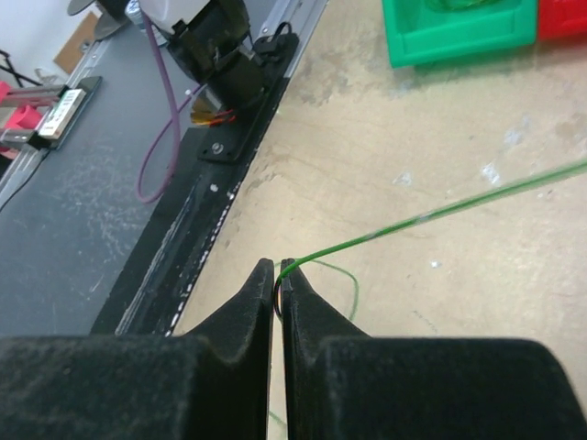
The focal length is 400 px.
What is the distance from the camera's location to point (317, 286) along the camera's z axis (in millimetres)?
349

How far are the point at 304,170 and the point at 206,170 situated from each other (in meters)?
0.132

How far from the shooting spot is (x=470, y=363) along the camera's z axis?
3.3 centimetres

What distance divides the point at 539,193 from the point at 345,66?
257 millimetres

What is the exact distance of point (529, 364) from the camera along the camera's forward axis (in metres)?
0.033

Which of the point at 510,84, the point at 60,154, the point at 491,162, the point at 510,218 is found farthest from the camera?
the point at 60,154

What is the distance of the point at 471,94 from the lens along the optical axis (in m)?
0.367

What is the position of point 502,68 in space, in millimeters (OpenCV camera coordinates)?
(189, -137, 366)

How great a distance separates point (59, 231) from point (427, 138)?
513mm

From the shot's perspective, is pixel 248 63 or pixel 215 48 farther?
pixel 248 63

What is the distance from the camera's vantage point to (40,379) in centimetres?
3.1

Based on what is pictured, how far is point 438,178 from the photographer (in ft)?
1.125

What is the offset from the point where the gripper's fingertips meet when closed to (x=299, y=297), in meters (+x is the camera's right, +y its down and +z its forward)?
(0.008, 0.002, -0.047)

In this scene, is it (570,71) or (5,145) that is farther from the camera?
(5,145)

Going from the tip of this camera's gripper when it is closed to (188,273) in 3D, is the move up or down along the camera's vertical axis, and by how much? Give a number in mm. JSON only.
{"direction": "down", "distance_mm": 40}

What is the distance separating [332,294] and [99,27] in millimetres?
850

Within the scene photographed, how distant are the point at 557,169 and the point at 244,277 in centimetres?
27.7

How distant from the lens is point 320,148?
1.383ft

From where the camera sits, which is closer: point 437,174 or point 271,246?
point 437,174

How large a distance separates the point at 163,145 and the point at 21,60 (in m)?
2.348

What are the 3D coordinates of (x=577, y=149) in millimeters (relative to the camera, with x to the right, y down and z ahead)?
(212, -52, 303)

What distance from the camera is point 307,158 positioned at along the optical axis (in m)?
0.423

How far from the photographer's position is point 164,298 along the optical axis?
1.372 feet

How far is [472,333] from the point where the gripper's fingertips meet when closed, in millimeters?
192

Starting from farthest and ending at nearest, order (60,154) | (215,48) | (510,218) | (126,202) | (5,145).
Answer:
(5,145), (60,154), (126,202), (215,48), (510,218)

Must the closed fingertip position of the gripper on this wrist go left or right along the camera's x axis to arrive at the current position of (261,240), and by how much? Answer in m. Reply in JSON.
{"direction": "left", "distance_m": 0.026}

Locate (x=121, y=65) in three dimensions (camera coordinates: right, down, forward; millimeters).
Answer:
(-321, -289, 733)
